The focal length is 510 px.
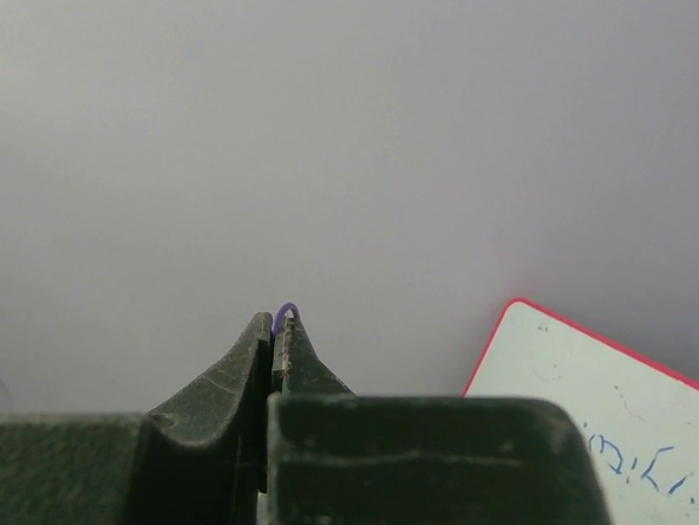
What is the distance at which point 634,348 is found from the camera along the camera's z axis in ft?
2.31

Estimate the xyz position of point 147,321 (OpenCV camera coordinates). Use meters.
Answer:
(-0.333, 0.096, 0.811)

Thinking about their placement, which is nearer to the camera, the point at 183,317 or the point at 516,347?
the point at 516,347

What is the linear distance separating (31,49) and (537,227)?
68.7 centimetres

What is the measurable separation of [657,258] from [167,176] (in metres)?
0.63

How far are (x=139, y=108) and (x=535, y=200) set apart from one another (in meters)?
0.51

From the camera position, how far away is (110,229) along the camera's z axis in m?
0.74

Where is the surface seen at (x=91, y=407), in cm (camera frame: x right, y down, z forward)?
(-48.9, 27.4, 92.2)

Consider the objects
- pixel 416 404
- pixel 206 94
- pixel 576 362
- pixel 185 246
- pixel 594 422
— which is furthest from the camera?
pixel 185 246

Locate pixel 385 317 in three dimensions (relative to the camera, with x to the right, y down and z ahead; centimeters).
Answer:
(4.9, 7.9, 74.3)

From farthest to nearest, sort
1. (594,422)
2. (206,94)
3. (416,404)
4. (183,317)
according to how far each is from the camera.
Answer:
(183,317) → (206,94) → (594,422) → (416,404)

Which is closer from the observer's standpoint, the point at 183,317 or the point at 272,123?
the point at 272,123

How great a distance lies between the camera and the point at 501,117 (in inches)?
23.55

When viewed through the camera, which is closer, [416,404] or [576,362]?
[416,404]

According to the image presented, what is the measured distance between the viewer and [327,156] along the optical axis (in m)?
0.65

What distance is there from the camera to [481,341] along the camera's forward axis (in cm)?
73.8

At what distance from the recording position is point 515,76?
576mm

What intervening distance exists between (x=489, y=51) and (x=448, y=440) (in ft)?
1.98

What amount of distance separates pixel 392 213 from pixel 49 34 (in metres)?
0.50

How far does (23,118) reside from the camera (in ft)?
2.22

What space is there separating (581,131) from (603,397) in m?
0.29

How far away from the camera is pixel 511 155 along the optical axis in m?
0.62

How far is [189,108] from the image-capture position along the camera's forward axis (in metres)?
0.64
